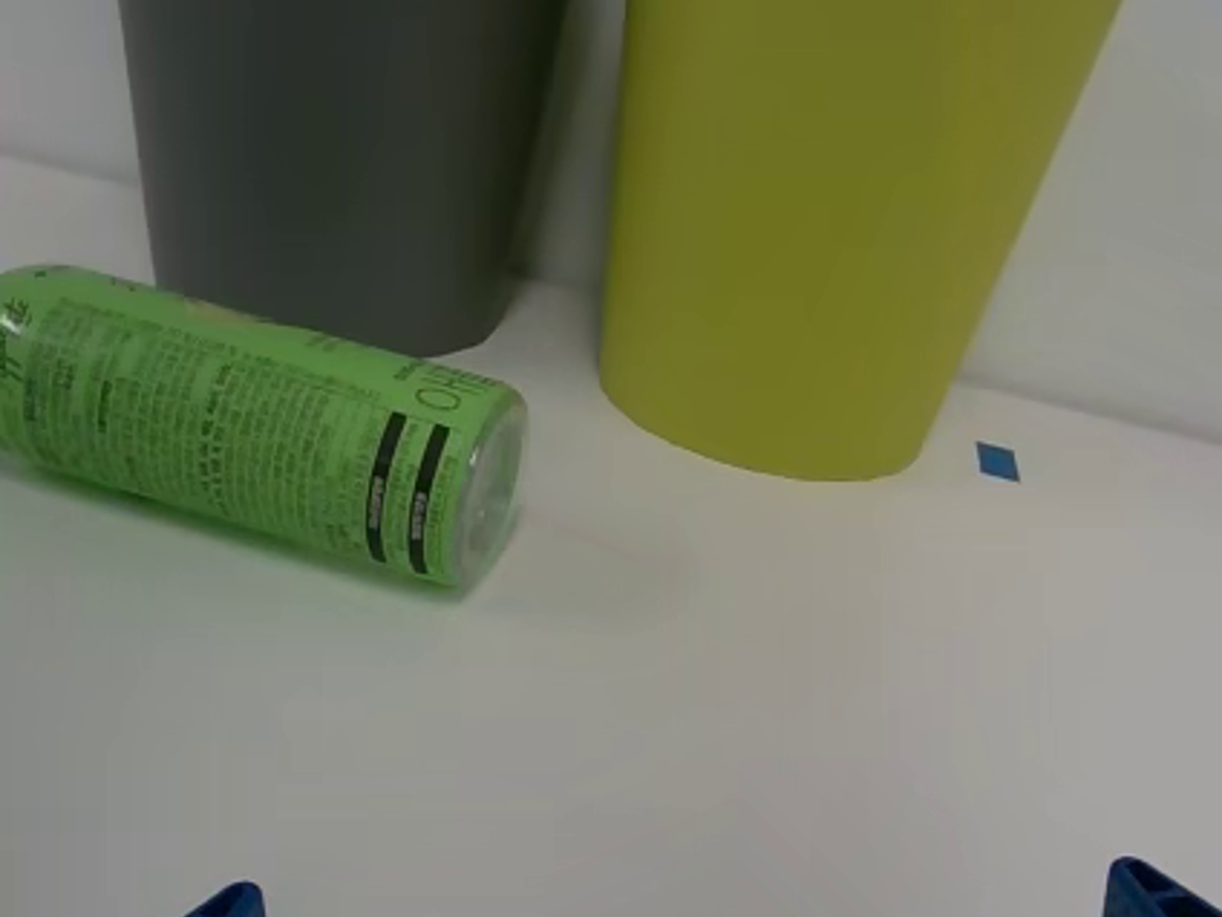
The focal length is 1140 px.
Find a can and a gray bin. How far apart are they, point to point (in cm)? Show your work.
Can: at (318, 442), depth ≈ 31.9 cm
Gray bin: at (344, 7), depth ≈ 40.2 cm
Gap in the image plane ≈ 16.7 cm
Depth gap = 40.2 - 31.9 = 8.3 cm
Distance = sqrt(gap in the image plane^2 + depth gap^2) = sqrt(16.7^2 + 8.3^2) = 18.6 cm
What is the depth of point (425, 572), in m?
0.33
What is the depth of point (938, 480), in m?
0.51
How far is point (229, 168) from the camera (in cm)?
43.8
